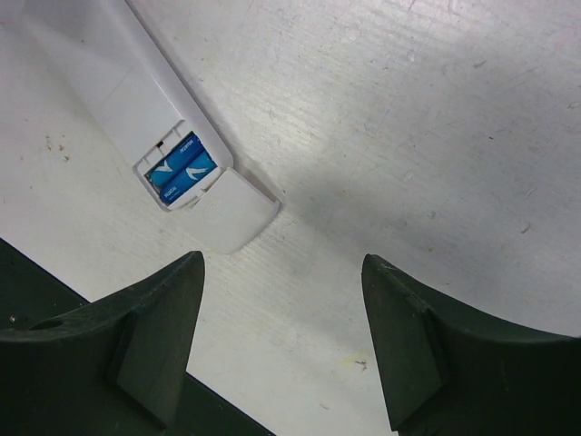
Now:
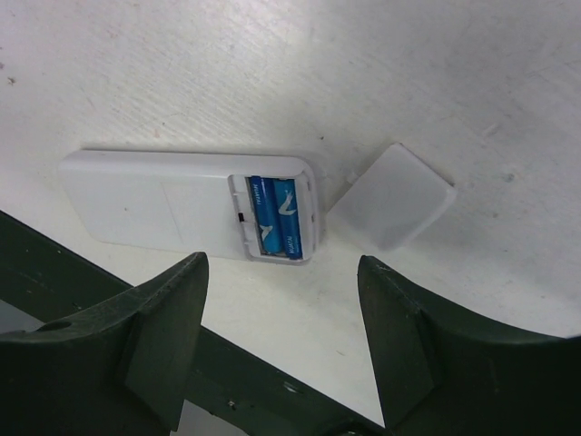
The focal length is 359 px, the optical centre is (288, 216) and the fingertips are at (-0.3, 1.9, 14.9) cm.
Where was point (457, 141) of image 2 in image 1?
[385, 186]
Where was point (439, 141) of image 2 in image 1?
[372, 187]
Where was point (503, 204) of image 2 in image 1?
[434, 239]
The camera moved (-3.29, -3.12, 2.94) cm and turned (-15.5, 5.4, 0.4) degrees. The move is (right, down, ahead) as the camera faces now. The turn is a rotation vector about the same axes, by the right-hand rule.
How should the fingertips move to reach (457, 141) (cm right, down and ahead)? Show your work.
Match in image 1: (385, 186)
Lens distortion: small
Corrected for the turn = (385, 186) rotated by (15.5, -5.4, -0.4) degrees = (354, 84)
Shift in x = 354 - 457 = -103 px
Pixels from centre = 354 - 288 = 66 px
Depth = (focal length × move right - pixels from centre × move ahead) / shift = (359 × (-3.29) - 66 × 2.94) / (-103) = (-1181.11 - 194.04) / (-103) = -1375.15 / (-103) = 13.4 cm
Right of the camera = (x - centre x) × depth / focal length = (457 - 288) × 13.4 / 359 = 6.3 cm
Down from the camera = (y - centre y) × depth / focal length = (141 - 216) × 13.4 / 359 = -2.8 cm
Offset = (right, down, depth) - fingertips = (6.3, -2.8, 13.4) - (-0.3, 1.9, 14.9) = (6.6, -4.7, -1.5) cm
Between the fingers? no
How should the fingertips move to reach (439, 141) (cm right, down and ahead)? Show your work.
Match in image 1: (372, 187)
Lens distortion: small
Corrected for the turn = (372, 187) rotated by (15.5, -5.4, -0.4) degrees = (340, 85)
Shift in x = 340 - 439 = -99 px
Pixels from centre = 340 - 288 = 52 px
Depth = (focal length × move right - pixels from centre × move ahead) / shift = (359 × (-3.29) - 52 × 2.94) / (-99) = (-1181.11 - 152.88) / (-99) = -1333.99 / (-99) = 13.5 cm
Right of the camera = (x - centre x) × depth / focal length = (439 - 288) × 13.5 / 359 = 5.7 cm
Down from the camera = (y - centre y) × depth / focal length = (141 - 216) × 13.5 / 359 = -2.8 cm
Offset = (right, down, depth) - fingertips = (5.7, -2.8, 13.5) - (-0.3, 1.9, 14.9) = (6.0, -4.7, -1.4) cm
Between the fingers? no
